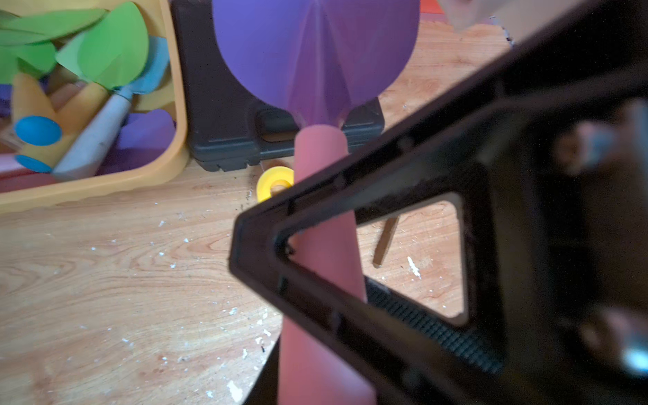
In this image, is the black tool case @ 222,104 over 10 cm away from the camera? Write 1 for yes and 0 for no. 1
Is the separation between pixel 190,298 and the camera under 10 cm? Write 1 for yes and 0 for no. 0
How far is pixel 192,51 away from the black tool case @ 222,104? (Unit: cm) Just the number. 6.8
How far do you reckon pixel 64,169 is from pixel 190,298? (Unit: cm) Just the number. 16.3
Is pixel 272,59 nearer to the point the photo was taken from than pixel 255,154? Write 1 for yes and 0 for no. 1
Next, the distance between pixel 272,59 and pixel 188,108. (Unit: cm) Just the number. 19.6
